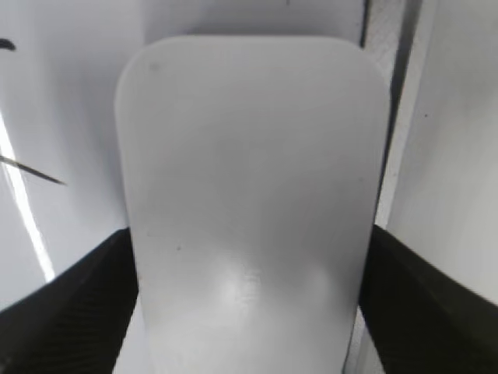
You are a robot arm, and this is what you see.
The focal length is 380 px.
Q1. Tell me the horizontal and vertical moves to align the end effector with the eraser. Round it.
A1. Right 0 cm, then up 3 cm

